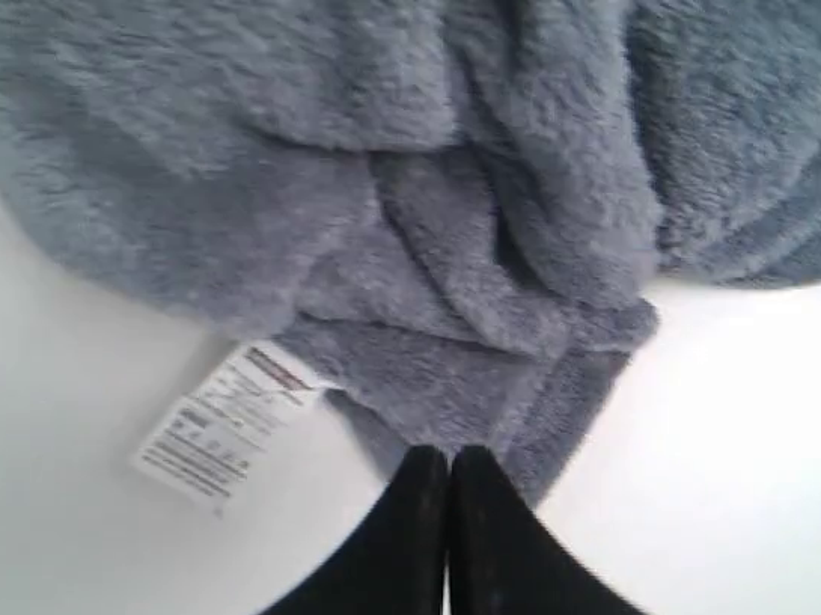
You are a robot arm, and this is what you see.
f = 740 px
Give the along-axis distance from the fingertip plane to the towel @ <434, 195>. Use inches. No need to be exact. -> 4 inches.
